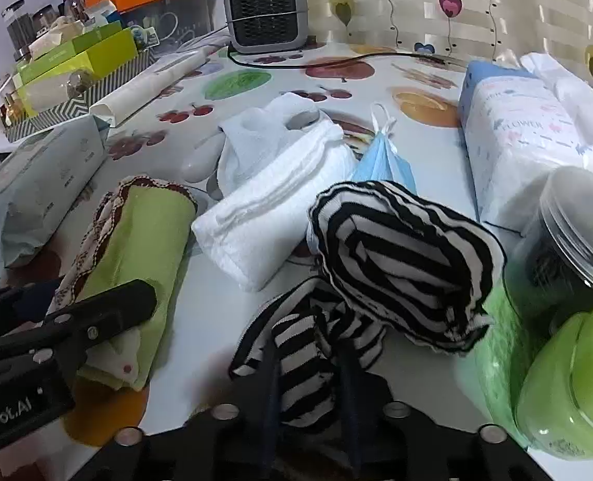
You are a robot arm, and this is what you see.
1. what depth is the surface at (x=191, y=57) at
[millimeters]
About 404 mm
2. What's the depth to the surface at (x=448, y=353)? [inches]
About 4.7 in
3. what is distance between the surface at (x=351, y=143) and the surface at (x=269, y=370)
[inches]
About 7.1 in
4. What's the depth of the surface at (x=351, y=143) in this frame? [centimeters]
About 22.6 cm
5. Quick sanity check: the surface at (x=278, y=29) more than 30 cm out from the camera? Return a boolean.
True
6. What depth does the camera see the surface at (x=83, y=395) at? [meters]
About 0.121 m
